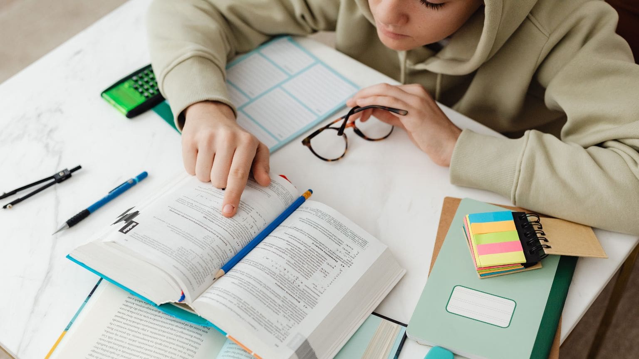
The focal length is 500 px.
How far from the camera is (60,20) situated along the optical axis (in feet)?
7.22

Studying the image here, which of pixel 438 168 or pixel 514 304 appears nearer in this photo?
pixel 514 304

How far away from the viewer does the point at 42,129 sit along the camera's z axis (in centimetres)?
90

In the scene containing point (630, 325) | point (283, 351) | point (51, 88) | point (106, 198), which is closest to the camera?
point (283, 351)

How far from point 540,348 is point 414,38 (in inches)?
21.7

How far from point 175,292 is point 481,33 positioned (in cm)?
69

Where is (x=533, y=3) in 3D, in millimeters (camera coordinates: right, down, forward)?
(369, -304, 864)

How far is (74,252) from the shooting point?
2.21 ft

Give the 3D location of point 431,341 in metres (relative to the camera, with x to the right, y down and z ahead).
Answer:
(0.14, 0.21, 0.64)

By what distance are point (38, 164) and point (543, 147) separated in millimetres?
844

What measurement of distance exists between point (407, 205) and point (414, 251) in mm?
90

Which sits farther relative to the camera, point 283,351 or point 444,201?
point 444,201

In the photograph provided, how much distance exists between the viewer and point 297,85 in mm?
998

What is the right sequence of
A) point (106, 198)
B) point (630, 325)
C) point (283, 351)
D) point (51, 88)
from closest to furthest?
point (283, 351), point (106, 198), point (51, 88), point (630, 325)

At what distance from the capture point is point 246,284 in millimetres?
637

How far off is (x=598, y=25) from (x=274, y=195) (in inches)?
24.8

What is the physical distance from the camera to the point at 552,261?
71cm

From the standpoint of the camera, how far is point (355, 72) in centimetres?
103

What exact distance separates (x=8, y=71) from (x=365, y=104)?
1758mm

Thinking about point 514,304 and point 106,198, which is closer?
point 514,304

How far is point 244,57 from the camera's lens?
1065 millimetres

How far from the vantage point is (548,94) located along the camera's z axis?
0.92 meters

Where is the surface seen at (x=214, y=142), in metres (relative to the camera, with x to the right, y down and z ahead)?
(-0.17, -0.06, 0.80)
